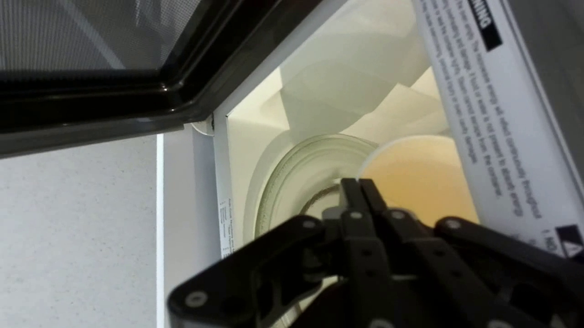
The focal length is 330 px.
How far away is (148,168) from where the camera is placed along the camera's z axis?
2.697ft

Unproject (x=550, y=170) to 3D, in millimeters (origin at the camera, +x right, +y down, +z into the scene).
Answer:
(86, 2, 113)

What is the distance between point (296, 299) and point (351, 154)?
0.290 metres

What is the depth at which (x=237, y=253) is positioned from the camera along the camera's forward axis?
4.07 inches

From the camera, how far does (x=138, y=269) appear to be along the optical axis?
0.733 m

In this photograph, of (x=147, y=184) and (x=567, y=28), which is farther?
(x=147, y=184)

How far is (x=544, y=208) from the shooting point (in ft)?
0.371

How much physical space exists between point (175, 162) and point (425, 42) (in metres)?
0.244

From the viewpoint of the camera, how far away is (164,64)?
24.4 centimetres

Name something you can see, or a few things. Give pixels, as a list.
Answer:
- glass turntable (285,181)
- paper cup (420,181)

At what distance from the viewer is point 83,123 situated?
0.234 metres

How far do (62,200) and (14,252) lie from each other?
12.0cm

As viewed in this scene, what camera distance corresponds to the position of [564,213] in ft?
0.357

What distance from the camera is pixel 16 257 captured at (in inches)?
24.41

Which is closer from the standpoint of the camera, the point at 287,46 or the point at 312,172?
the point at 287,46

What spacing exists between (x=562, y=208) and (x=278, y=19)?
0.173 metres

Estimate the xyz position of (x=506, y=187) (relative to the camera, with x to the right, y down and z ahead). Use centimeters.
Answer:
(7.7, 0.8, 12.3)

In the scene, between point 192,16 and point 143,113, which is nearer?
point 192,16
